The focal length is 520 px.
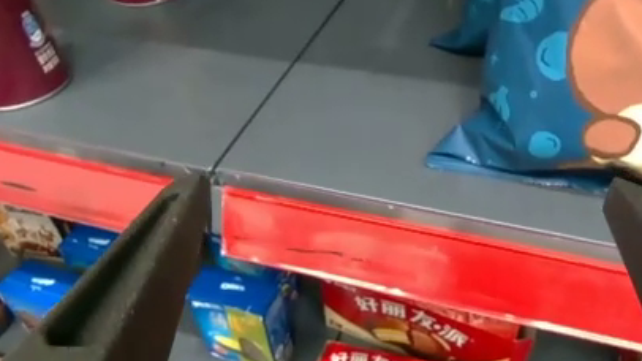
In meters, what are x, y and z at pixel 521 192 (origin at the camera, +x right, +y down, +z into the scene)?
(0.107, 0.006, 0.270)

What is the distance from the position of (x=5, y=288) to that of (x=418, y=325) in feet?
1.59

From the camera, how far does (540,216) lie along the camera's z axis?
0.26m

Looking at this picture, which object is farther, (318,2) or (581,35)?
(318,2)

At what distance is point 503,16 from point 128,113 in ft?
0.78

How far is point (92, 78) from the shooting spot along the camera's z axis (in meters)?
0.39

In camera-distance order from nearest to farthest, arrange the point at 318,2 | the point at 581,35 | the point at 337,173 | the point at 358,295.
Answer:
the point at 581,35 < the point at 337,173 < the point at 318,2 < the point at 358,295

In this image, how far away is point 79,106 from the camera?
1.181 ft

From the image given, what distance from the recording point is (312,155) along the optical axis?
1.002ft

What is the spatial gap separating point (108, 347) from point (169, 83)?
32.1 cm

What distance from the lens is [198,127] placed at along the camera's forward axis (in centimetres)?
33.4

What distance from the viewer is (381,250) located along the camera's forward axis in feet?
0.88

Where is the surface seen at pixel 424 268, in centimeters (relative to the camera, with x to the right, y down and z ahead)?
(5.3, 4.5, 26.3)

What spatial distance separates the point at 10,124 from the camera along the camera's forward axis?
0.35 m

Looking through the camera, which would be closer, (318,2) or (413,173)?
(413,173)

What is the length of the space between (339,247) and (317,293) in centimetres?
46.0

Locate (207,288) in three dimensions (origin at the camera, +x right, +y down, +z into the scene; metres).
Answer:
(-0.129, 0.125, 0.611)

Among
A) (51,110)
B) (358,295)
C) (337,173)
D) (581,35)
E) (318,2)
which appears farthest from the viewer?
(358,295)

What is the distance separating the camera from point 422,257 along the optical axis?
0.26 metres

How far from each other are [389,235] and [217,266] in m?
0.40

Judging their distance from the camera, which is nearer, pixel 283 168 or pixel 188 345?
pixel 283 168

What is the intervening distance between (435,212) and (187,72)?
0.22 meters

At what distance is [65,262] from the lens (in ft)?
2.17
